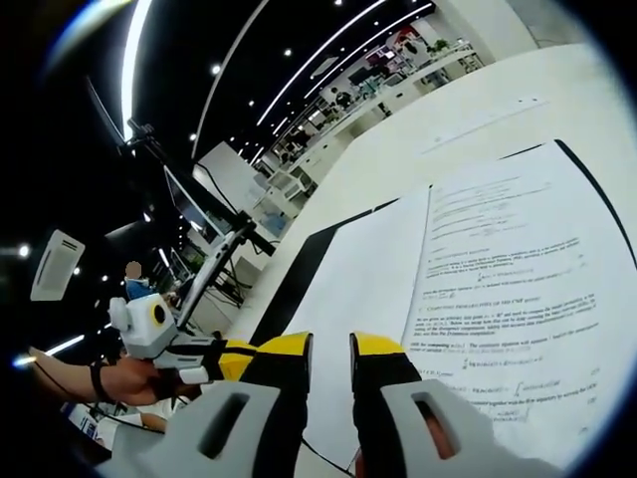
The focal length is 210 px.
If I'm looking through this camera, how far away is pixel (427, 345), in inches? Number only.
4.7
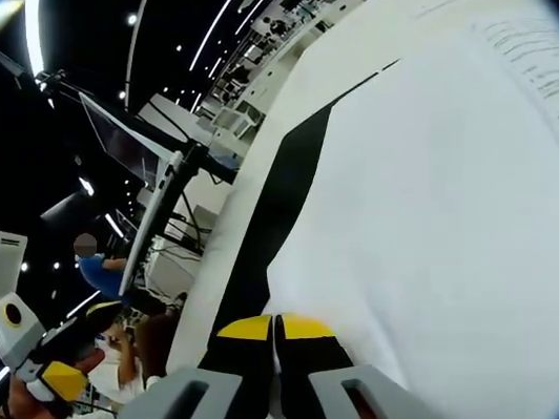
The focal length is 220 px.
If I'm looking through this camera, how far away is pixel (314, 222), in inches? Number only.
6.5
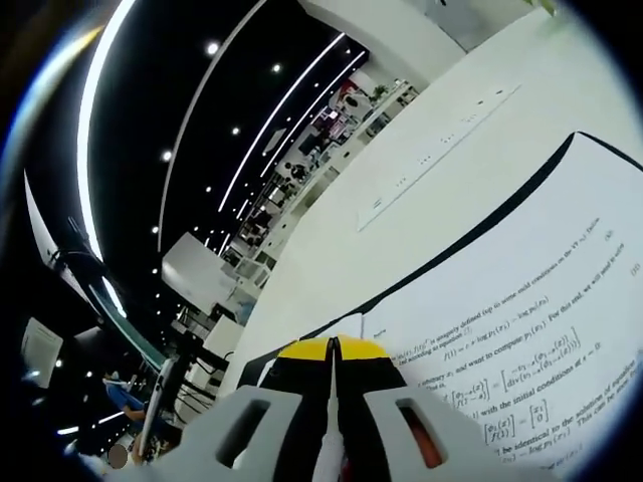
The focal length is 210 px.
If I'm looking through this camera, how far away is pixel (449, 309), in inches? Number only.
3.4
